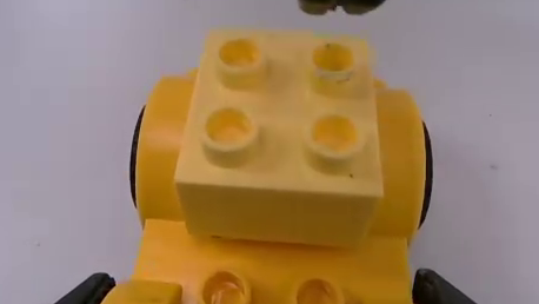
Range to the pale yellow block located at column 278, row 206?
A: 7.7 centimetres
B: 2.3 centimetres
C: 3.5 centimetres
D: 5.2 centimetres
A
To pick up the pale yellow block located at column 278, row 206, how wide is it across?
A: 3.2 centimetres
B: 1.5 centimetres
A
